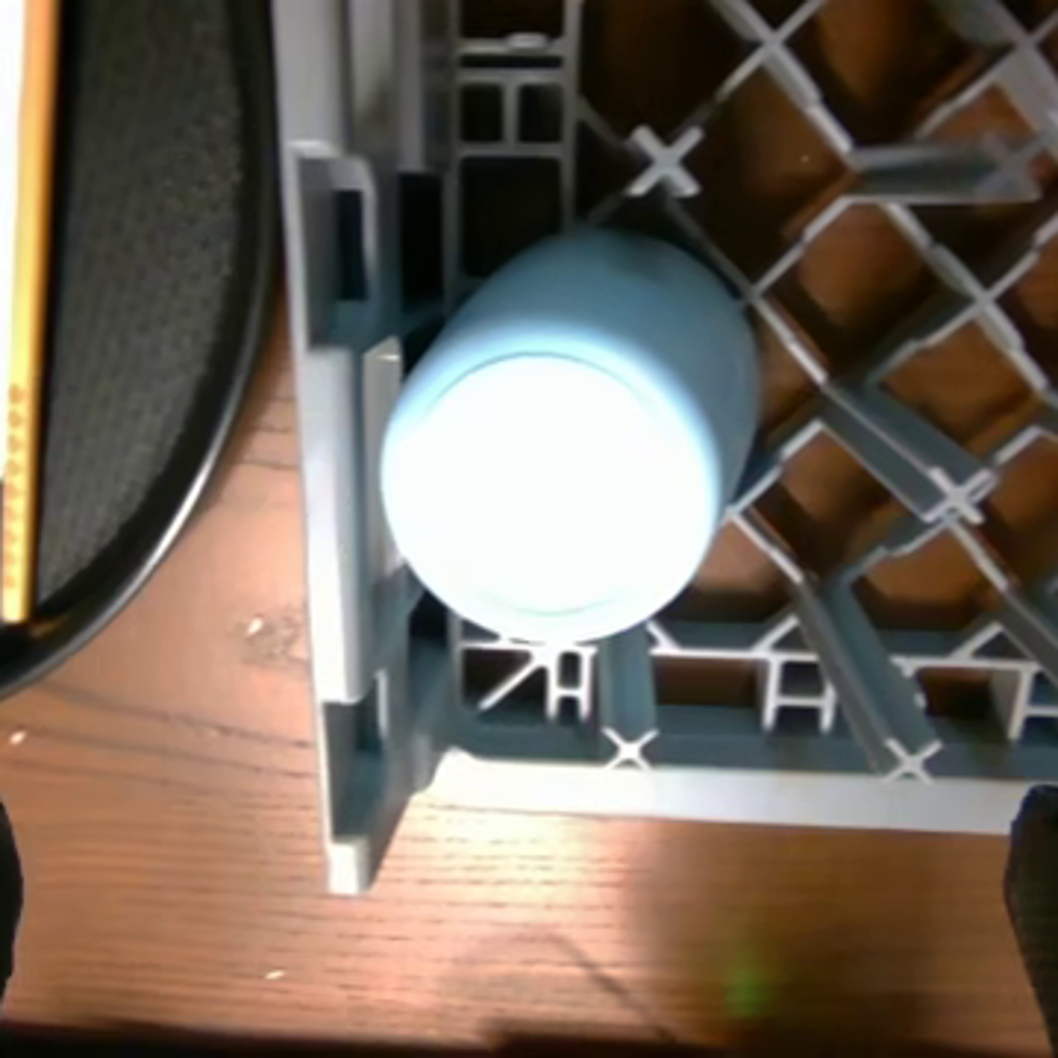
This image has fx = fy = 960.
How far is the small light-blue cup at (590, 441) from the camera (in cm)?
15.3
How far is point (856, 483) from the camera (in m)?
0.258
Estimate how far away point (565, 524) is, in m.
0.153
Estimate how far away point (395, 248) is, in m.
0.181
